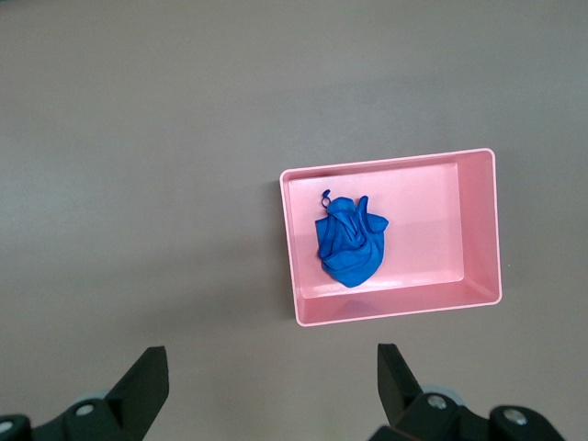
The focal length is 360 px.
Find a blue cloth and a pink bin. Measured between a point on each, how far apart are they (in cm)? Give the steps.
Blue cloth: pixel (350, 233), depth: about 59.6 cm
Pink bin: pixel (435, 199), depth: about 63.0 cm
Difference across the image: about 16.8 cm
Depth difference = 63.0 - 59.6 = 3.4 cm
Total distance = sqrt(difference across the image^2 + depth difference^2) = sqrt(16.8^2 + 3.4^2) = 17.1 cm
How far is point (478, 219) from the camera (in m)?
0.587
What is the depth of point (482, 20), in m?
0.594
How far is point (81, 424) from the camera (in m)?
0.097
